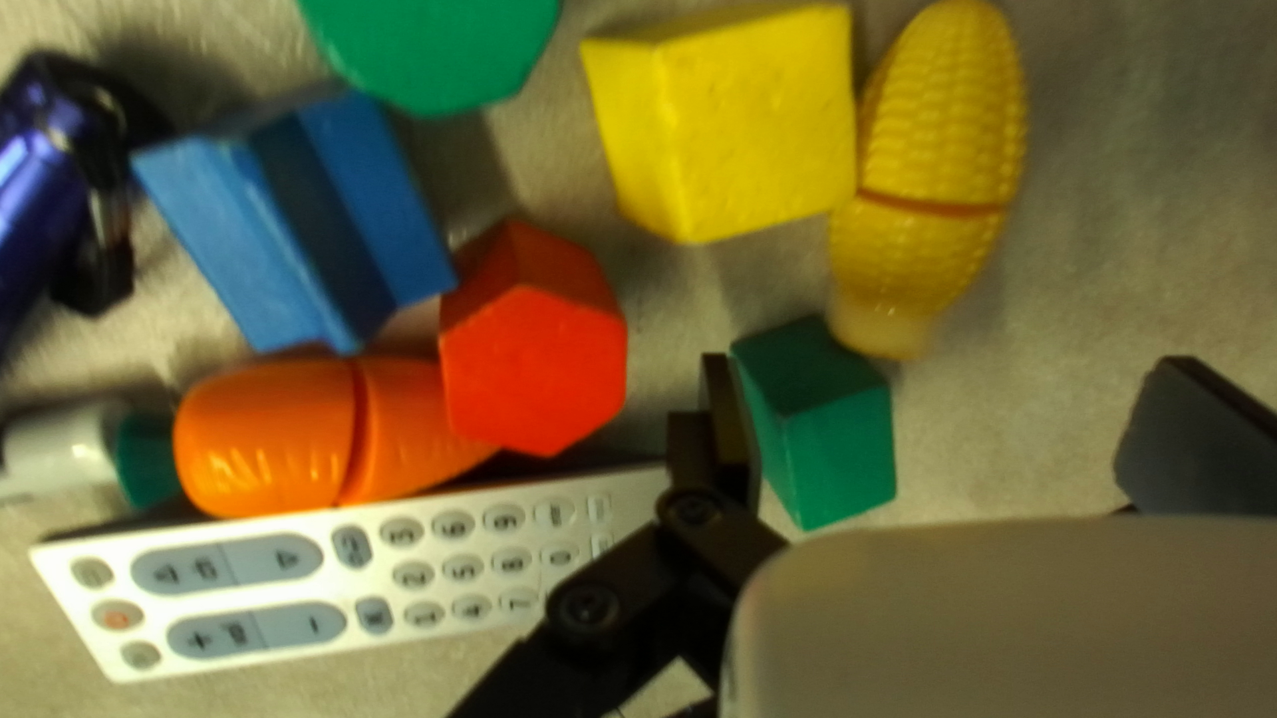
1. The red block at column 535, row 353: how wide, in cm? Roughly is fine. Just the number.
4
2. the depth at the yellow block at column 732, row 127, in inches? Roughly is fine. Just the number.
5
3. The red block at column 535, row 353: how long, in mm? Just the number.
50
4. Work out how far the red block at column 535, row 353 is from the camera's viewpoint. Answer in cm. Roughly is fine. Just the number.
14
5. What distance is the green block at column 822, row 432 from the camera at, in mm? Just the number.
167
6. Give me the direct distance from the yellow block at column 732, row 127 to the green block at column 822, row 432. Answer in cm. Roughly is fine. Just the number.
7
